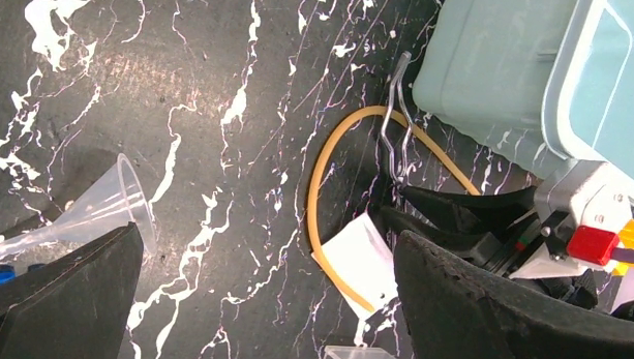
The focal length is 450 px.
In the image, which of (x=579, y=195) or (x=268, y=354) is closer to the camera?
(x=579, y=195)

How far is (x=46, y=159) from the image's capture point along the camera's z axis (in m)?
0.249

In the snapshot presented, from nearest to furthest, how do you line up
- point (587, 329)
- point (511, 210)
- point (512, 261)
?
point (587, 329) < point (512, 261) < point (511, 210)

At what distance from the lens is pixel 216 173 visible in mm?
314

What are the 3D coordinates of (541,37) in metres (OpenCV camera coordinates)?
(0.143, -0.091, 0.302)

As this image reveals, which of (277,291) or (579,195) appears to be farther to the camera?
(277,291)

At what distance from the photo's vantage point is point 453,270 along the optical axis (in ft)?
0.355

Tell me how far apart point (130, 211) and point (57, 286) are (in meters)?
0.187

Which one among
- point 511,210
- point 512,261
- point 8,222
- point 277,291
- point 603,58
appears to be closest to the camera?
point 8,222

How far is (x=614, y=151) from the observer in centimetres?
51.0

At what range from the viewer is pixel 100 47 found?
254 millimetres

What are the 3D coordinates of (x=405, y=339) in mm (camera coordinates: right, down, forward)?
(91, 166, 472)

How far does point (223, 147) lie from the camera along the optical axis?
0.313m

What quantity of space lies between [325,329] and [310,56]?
0.238 m

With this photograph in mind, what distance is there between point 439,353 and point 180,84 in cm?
23.6

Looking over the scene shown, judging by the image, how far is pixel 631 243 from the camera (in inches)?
23.73

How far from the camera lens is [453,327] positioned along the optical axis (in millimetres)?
105

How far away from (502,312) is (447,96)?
0.306 metres

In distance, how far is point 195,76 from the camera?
292 mm

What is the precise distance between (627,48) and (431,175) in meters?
0.278

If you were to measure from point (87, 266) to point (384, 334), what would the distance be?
39.4 centimetres

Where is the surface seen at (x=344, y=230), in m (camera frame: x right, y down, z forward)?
(0.023, 0.043, 0.389)
